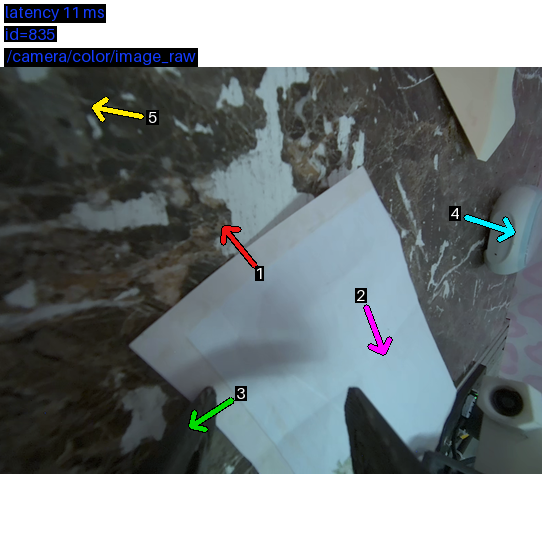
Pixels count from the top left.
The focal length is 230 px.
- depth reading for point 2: 18cm.
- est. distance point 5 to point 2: 20cm.
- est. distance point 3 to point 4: 37cm.
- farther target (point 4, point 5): Point 4.
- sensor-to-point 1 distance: 9cm.
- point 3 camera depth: 7cm.
